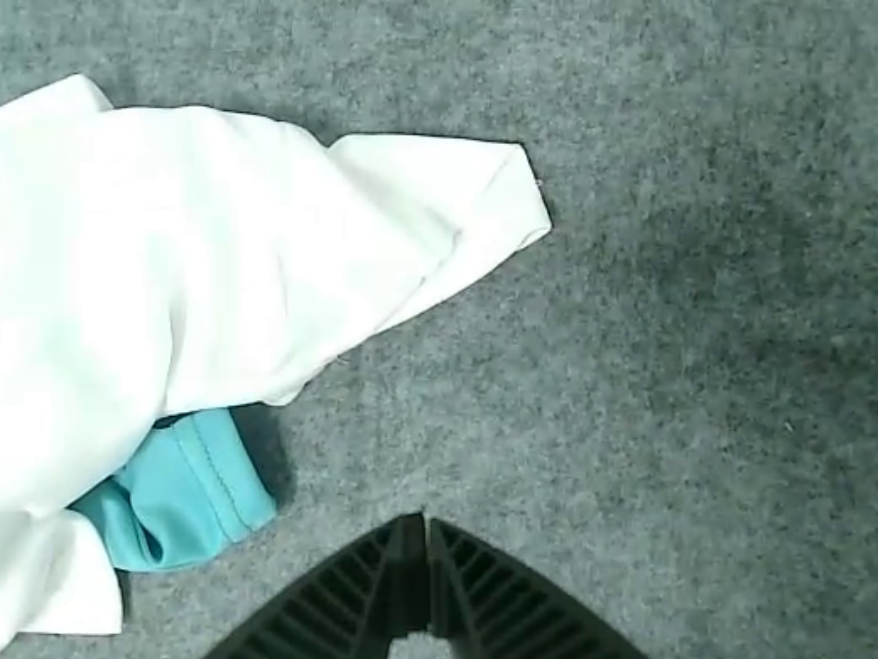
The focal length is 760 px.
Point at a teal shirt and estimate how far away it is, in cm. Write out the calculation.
Pixel: (184, 504)
Endpoints: (140, 444), (211, 557)
Size in pixels = sqrt((211 - 140)^2 + (557 - 444)^2) = 133 px
True size ≈ 4.2 cm
Distance from the camera = focal length * true size / size in pixels = 760 * 4.2 / 133 = 24.0 cm
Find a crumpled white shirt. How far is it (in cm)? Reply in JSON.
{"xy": [134, 288], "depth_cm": 22.4}
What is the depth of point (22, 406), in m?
0.216
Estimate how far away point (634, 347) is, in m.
0.247
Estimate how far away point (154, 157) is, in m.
0.226
